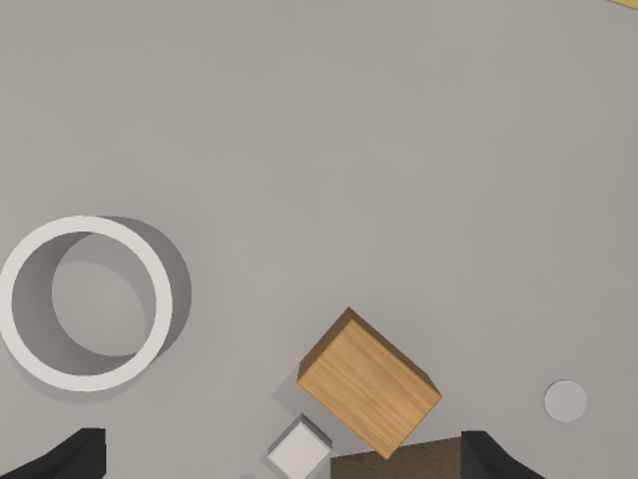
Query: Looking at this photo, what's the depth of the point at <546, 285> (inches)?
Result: 14.6 inches
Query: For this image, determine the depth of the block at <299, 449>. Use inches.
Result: 14.0 inches
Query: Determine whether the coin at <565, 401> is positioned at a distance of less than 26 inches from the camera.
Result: Yes
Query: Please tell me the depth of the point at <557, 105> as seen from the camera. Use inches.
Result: 14.5 inches
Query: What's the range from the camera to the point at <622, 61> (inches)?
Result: 14.4 inches
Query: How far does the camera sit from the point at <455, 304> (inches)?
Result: 14.7 inches
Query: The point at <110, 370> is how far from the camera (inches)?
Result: 13.0 inches
